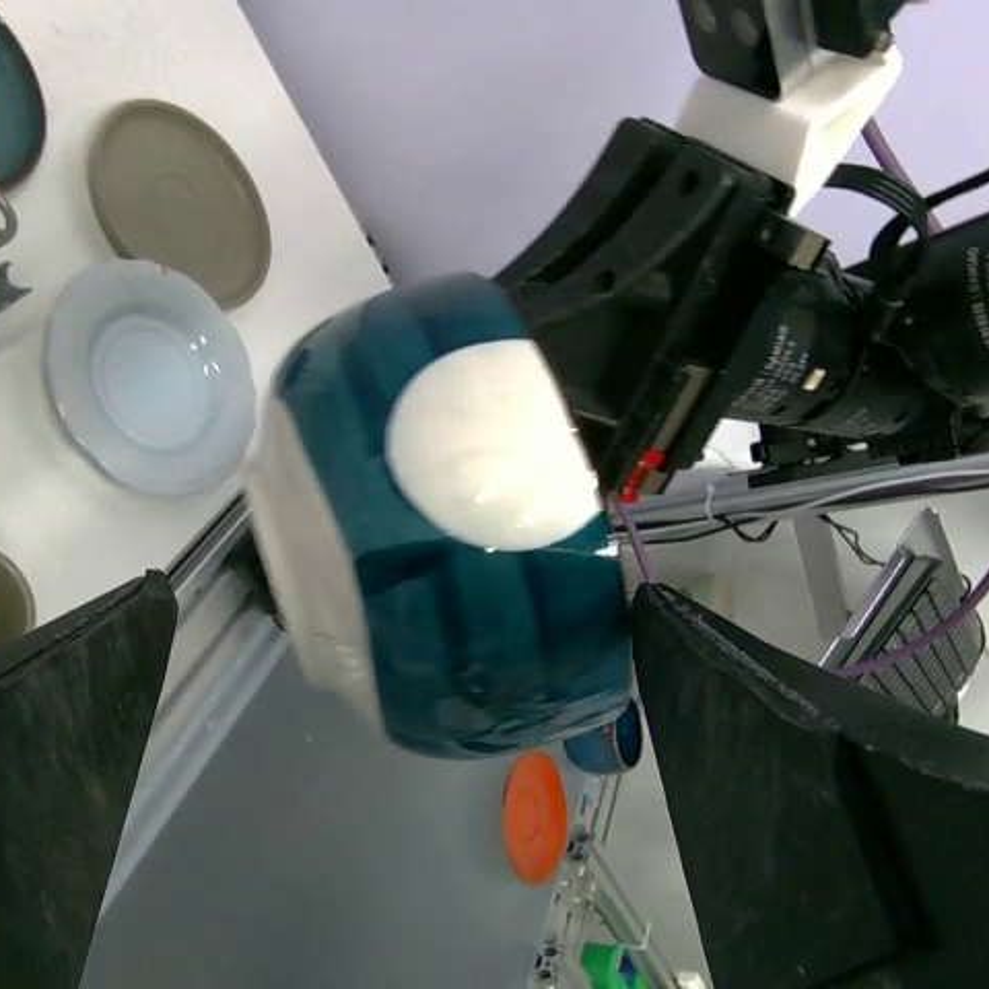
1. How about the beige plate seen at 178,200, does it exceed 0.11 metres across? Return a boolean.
true
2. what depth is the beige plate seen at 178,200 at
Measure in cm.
I'd estimate 55.0 centimetres.
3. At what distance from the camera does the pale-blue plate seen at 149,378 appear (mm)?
505 millimetres or so.
